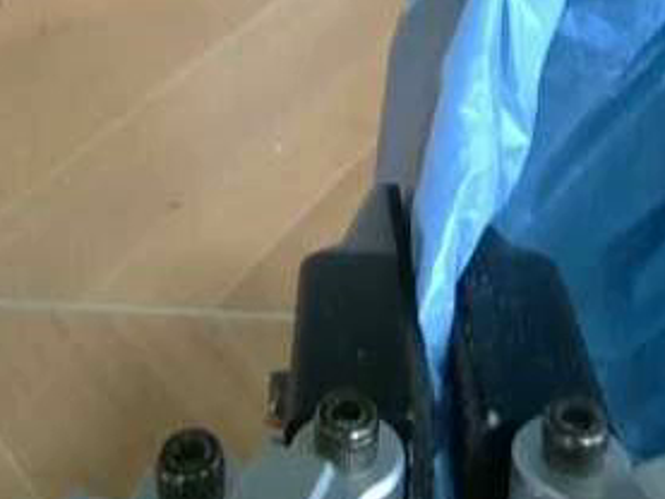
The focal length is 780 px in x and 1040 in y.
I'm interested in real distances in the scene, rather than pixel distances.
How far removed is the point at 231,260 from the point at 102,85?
0.536 ft

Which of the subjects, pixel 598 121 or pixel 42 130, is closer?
pixel 598 121

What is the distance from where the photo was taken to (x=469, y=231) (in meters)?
0.099

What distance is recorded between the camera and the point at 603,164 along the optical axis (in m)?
0.191

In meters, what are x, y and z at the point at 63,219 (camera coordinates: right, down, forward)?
(-0.194, -0.016, 0.571)

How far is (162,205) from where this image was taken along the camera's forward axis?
1.938ft

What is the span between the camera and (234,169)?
24.26 inches

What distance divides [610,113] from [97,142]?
49.4 centimetres

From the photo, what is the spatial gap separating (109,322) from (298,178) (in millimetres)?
171

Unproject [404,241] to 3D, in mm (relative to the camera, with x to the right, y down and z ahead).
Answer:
(11, -1, 113)

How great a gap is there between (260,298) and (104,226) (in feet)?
0.397

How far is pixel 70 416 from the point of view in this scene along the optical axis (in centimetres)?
50.6

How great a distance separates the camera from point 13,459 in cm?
48.8

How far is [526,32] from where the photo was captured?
0.112 m

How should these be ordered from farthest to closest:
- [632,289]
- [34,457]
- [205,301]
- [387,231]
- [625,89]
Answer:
[205,301] > [34,457] > [632,289] > [625,89] > [387,231]

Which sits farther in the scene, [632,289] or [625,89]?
[632,289]

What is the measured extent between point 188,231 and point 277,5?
0.208m

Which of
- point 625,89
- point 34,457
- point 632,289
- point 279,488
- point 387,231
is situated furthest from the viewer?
point 34,457

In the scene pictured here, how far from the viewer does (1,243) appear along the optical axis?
1.816 ft

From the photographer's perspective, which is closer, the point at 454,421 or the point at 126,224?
the point at 454,421

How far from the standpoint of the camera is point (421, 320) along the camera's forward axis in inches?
3.92

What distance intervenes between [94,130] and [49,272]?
4.05 inches

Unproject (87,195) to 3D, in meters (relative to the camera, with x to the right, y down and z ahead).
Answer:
(-0.181, -0.030, 0.583)
